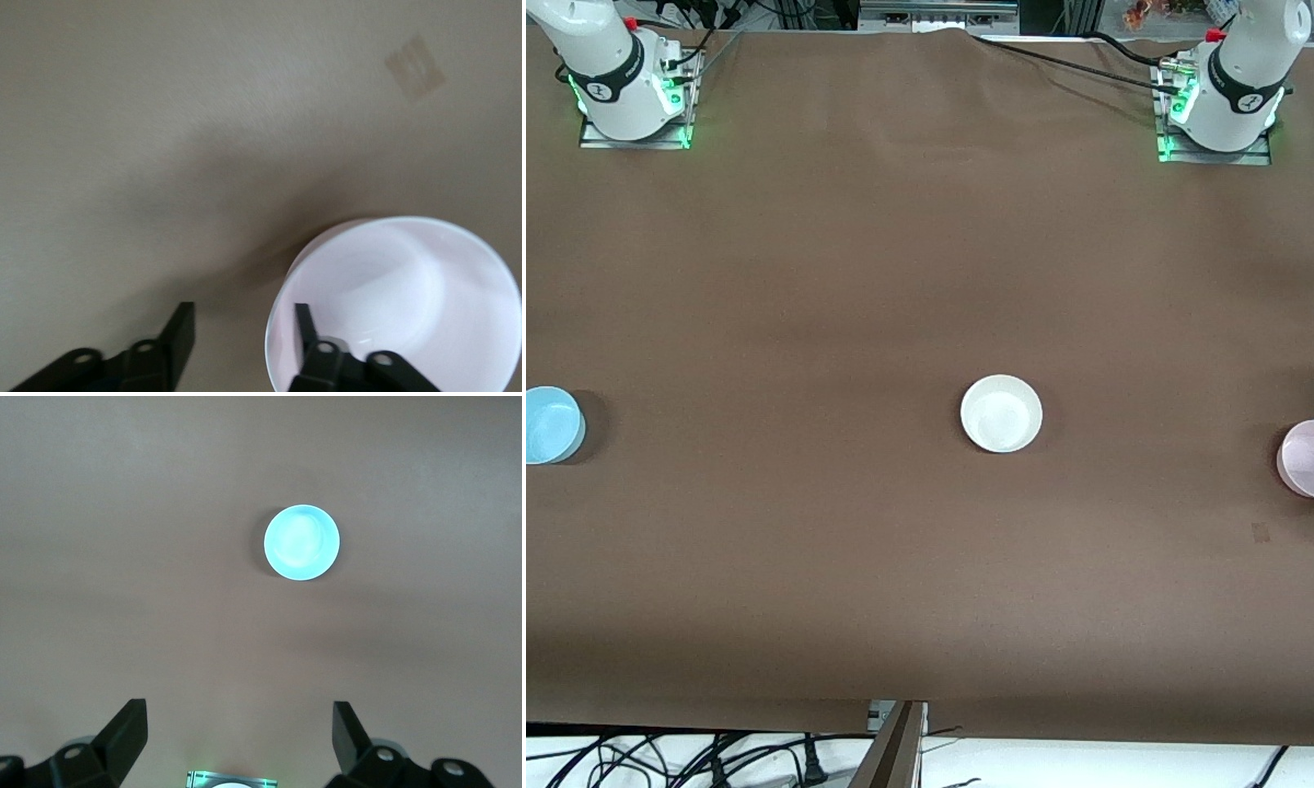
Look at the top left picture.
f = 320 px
Relative to my fingers, the bowl at (399, 303) is on my right.
